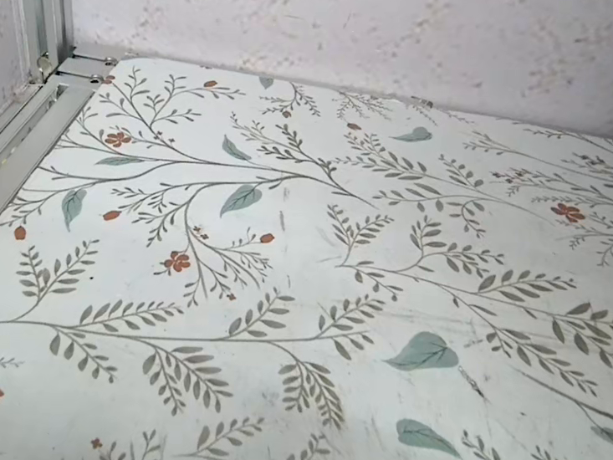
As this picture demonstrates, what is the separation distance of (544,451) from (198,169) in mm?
204

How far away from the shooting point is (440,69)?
1.456ft

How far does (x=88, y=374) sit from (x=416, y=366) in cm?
13.9

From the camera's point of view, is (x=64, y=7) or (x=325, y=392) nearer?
(x=325, y=392)

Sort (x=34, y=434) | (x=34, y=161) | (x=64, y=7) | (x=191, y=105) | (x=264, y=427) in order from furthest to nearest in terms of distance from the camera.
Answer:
(x=64, y=7), (x=191, y=105), (x=34, y=161), (x=264, y=427), (x=34, y=434)

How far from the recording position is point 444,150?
0.38 meters

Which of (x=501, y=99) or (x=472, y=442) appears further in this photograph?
(x=501, y=99)

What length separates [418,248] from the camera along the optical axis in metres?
0.32

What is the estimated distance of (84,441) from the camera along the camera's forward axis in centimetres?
20.0

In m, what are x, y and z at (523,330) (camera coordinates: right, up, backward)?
(0.091, -0.042, -0.290)

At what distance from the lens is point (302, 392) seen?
0.24 meters

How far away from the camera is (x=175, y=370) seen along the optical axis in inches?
9.11

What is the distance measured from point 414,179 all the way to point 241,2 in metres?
0.19

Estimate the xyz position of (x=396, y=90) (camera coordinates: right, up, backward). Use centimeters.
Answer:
(6.1, 9.8, -45.5)

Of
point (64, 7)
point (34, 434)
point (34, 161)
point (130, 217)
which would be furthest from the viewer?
point (64, 7)

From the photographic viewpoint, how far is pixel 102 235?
0.28m

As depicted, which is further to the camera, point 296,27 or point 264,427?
point 296,27

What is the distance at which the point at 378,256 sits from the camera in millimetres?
306

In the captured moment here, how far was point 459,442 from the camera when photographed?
241 mm

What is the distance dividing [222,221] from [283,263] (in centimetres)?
4.0

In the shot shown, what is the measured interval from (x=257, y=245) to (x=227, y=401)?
0.287ft

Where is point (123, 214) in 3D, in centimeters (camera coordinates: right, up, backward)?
(-9.9, 0.8, -28.9)

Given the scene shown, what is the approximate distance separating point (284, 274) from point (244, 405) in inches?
2.87
